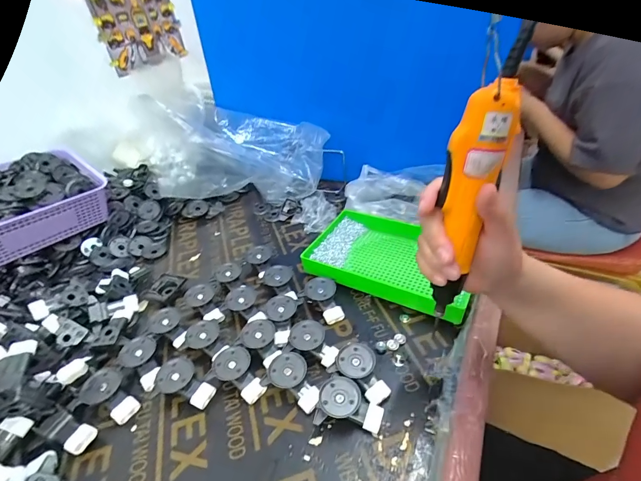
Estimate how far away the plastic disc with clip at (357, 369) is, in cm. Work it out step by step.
Endpoints: (341, 348), (389, 395)
True span ≈ 7.7 cm
Span in pixels = √((389 − 341)² + (395 − 348)²) = 67 px
Focal length ≈ 340 px
Depth = focal length × true span / span in pixels = 340 × 7.7 / 67 = 39.1 cm
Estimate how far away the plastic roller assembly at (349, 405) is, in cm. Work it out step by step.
Endpoints: (318, 400), (384, 411)
True span ≈ 7.0 cm
Span in pixels = √((384 − 318)² + (411 − 400)²) = 67 px
Depth = focal length × true span / span in pixels = 340 × 7.0 / 67 = 35.5 cm
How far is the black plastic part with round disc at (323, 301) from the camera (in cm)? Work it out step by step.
Endpoints: (310, 279), (343, 320)
True span ≈ 7.4 cm
Span in pixels = √((343 − 310)² + (320 − 279)²) = 53 px
Depth = focal length × true span / span in pixels = 340 × 7.4 / 53 = 47.5 cm
